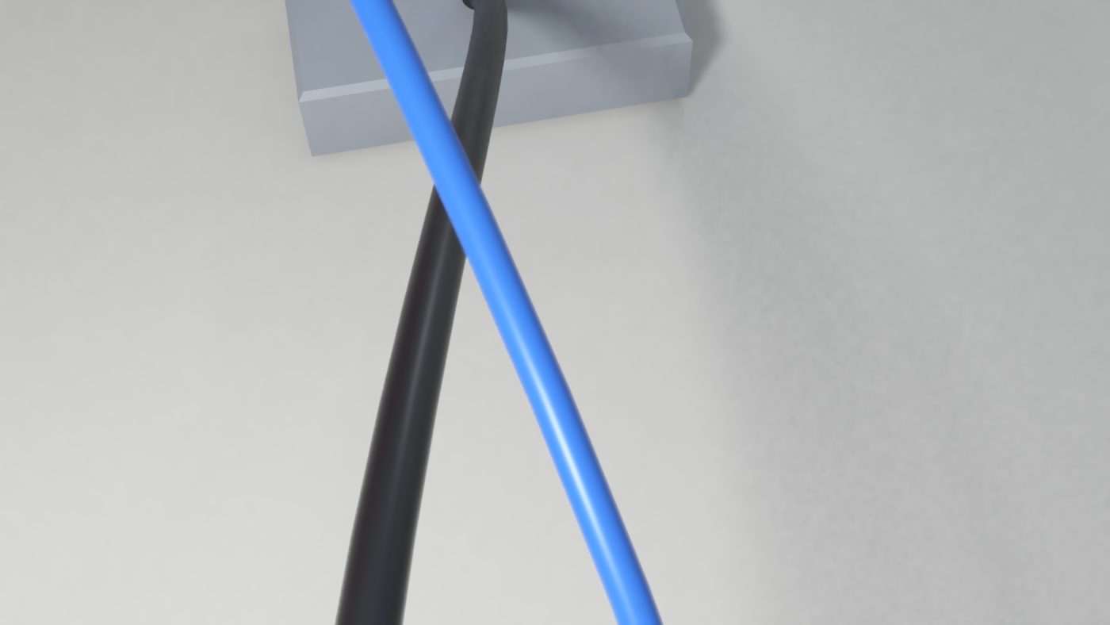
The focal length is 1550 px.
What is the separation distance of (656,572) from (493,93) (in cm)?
13.9

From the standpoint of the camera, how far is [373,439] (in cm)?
22.1

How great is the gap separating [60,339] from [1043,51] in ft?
1.01

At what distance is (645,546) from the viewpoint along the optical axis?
1.309 ft

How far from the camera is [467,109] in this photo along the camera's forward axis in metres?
0.31

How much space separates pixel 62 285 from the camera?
0.44 meters

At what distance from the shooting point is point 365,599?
7.74 inches

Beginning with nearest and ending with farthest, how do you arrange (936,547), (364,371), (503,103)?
(936,547)
(364,371)
(503,103)

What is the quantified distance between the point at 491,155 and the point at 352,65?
0.05 metres

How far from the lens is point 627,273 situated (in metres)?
0.44

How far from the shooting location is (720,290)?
17.26 inches

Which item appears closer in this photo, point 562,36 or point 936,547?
point 936,547

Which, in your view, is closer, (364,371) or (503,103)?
(364,371)

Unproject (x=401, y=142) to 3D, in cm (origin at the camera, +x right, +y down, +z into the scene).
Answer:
(-4.6, -5.1, 46.4)

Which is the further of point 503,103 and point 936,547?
point 503,103

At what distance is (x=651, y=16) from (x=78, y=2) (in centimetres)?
18.8

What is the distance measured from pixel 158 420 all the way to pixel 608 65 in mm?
163

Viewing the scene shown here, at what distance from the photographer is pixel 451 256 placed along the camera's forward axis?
0.844 ft

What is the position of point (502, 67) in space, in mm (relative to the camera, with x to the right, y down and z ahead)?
(-12, -55, 345)

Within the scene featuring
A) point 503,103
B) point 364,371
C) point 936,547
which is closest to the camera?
point 936,547

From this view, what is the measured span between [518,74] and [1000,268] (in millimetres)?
149

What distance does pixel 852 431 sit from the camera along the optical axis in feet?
1.36

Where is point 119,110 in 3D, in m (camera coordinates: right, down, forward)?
(-0.134, -0.062, 0.475)
